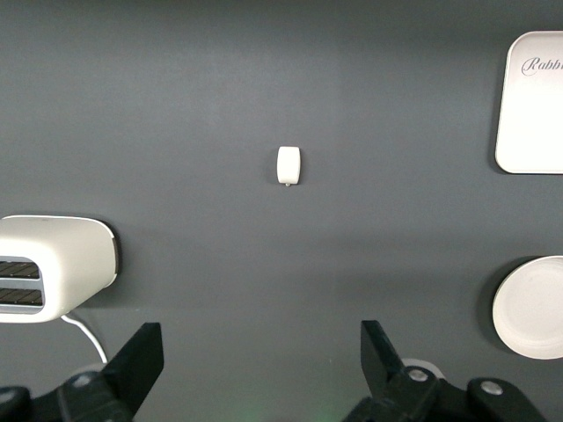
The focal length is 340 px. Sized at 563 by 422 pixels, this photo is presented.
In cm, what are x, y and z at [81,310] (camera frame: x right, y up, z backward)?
(-40.2, -19.0, -67.0)

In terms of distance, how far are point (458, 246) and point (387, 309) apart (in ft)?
0.570

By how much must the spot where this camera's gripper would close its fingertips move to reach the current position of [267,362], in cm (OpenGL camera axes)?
(-2.2, -23.2, -51.1)

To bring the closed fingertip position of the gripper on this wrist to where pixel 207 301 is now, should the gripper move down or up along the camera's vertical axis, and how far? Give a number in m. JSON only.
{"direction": "down", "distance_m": 0.104}

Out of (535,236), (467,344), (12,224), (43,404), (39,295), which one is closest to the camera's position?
(43,404)

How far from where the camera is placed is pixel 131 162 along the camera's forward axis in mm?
609

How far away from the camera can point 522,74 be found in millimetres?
548

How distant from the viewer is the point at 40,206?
2.074 feet

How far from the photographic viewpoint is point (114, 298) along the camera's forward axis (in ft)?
2.173

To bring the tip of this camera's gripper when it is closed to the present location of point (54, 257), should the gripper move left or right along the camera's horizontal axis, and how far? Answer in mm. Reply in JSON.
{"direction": "left", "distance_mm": 319}

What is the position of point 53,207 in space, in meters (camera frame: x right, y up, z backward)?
(-0.432, 0.013, -0.632)

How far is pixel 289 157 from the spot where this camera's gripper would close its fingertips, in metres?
0.423

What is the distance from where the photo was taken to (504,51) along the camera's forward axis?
1.788 ft

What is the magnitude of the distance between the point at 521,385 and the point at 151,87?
885 millimetres

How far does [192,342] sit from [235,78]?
504mm

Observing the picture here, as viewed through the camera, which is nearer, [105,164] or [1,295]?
[1,295]

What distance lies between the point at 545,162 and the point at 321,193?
38.3 centimetres

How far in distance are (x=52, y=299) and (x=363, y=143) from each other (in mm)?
541

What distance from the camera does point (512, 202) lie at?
0.592m

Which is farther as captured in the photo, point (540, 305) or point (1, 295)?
point (540, 305)

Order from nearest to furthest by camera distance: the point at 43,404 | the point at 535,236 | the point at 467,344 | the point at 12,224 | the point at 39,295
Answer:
the point at 43,404 < the point at 39,295 < the point at 12,224 < the point at 535,236 < the point at 467,344

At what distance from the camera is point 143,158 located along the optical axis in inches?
23.89

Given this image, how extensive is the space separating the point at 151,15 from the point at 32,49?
21.8 centimetres

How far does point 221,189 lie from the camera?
61.2cm

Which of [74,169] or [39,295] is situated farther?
[74,169]

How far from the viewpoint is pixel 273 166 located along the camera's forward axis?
600mm

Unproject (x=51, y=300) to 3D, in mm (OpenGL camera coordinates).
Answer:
(-339, -124, -491)
